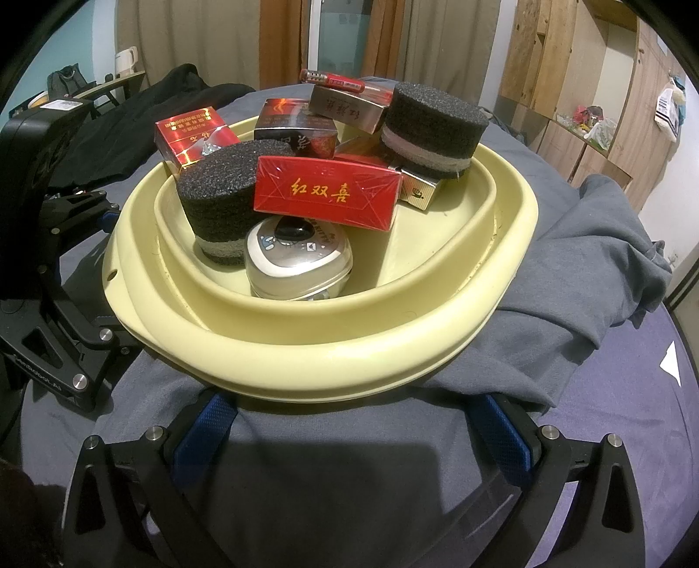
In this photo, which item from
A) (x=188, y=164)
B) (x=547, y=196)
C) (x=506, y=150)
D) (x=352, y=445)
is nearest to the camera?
(x=352, y=445)

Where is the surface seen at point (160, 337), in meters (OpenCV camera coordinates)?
(-0.066, 0.014, 0.076)

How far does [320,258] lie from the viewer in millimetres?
111

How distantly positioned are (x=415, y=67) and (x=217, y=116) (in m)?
1.769

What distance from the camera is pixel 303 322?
0.308 feet

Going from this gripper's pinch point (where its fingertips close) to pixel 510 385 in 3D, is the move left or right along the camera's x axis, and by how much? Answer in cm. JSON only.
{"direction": "right", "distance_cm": 6.1}

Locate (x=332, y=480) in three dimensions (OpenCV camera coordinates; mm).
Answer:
(-7, 67, 82)

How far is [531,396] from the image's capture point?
88mm

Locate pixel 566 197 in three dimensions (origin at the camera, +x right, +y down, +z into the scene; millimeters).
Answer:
(241, -112, 217)

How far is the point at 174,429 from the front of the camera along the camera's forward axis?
66mm

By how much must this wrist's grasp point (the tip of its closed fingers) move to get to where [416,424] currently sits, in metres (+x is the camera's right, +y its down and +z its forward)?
(0.024, 0.013, -0.034)

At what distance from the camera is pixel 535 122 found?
3.997ft

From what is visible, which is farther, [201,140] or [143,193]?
[201,140]

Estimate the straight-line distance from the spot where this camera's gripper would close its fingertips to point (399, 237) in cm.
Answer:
8.4

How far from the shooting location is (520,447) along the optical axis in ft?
0.203

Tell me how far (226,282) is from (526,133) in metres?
2.103

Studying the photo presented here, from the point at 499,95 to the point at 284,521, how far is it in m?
2.373

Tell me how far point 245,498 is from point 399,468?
5.9 cm

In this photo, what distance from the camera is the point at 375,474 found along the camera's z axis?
0.084 meters

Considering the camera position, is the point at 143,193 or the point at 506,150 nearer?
the point at 143,193

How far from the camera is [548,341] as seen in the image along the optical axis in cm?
10.3

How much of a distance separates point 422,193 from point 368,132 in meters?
0.062

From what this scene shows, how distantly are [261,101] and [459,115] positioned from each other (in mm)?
411

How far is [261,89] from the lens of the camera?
1226 millimetres

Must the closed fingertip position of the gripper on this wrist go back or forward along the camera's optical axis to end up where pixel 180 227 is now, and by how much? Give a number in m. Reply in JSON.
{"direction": "forward", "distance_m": 0.027}

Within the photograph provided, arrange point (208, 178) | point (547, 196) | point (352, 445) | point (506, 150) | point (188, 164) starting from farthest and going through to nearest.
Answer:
point (506, 150)
point (547, 196)
point (188, 164)
point (208, 178)
point (352, 445)

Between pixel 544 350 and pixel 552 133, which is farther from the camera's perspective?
pixel 552 133
